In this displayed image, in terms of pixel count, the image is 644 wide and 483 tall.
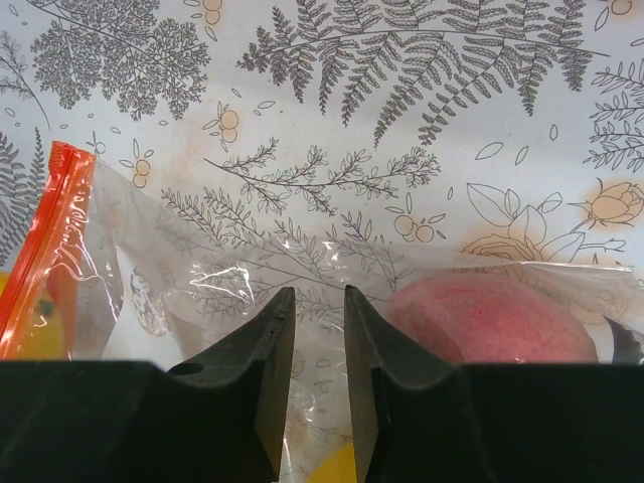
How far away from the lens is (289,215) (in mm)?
204

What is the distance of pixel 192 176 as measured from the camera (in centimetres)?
21.6

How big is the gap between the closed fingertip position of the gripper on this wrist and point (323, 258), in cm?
5.4

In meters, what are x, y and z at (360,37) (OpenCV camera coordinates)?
(0.018, -0.096, 0.182)

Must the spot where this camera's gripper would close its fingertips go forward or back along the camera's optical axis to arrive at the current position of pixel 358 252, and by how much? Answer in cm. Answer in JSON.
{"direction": "forward", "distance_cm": 4.7}

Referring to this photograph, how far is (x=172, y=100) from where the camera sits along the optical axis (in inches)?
8.39

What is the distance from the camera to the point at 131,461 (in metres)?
0.033

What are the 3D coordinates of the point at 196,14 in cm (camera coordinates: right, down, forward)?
(-6.5, -12.0, 20.3)

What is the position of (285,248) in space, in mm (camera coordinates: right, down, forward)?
(-19, 1, 207)

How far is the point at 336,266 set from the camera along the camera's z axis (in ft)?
0.657

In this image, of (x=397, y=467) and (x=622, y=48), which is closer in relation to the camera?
(x=397, y=467)

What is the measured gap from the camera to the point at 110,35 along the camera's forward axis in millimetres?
219

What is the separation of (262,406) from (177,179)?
0.173 m

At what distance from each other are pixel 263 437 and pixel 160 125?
0.192m

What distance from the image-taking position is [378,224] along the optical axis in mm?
191

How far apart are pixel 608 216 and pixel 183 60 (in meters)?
0.216

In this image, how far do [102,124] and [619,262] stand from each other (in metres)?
0.273

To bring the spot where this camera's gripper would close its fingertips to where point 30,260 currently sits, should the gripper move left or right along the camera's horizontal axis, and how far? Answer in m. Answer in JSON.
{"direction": "left", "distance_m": 0.092}

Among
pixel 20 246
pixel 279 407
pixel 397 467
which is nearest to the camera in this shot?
pixel 397 467

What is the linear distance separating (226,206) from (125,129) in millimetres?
77

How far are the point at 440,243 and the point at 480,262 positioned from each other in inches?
0.78

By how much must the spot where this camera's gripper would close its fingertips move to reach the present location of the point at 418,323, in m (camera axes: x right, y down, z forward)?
(0.038, 0.011, 0.003)

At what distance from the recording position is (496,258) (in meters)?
0.179

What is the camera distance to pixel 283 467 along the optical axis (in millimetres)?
225

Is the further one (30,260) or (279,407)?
(30,260)

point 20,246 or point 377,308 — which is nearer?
point 377,308

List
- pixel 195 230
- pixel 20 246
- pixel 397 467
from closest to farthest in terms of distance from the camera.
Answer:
pixel 397 467, pixel 195 230, pixel 20 246
